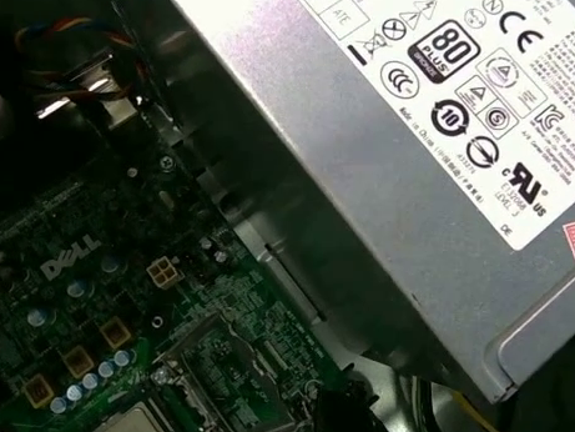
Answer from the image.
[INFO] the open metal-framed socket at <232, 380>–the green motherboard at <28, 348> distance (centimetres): 8.7
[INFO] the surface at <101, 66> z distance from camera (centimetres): 20.0
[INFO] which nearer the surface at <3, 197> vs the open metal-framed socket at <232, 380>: surface at <3, 197>
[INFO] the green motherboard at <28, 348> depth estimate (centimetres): 21.1
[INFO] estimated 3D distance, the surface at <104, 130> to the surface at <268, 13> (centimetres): 13.5
